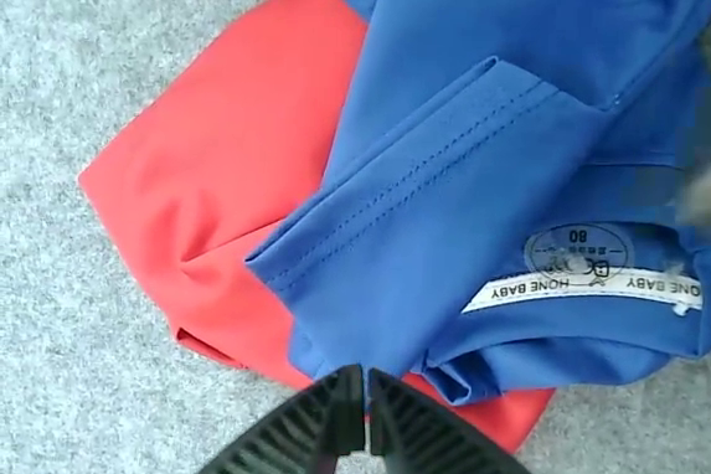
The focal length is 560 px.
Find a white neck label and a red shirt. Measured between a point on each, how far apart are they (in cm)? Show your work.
White neck label: at (578, 286), depth ~ 19.6 cm
Red shirt: at (235, 175), depth ~ 20.7 cm
Gap across the image ~ 13.0 cm
Depth gap = 20.7 - 19.6 = 1.1 cm
Straight-line distance = sqrt(gap across the image**2 + depth gap**2) = sqrt(13.0**2 + 1.1**2) = 13.0 cm
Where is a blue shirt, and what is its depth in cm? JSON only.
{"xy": [496, 175], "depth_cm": 17.7}
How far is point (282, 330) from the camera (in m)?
0.210
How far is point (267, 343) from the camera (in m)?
0.214
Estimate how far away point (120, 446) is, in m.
0.272
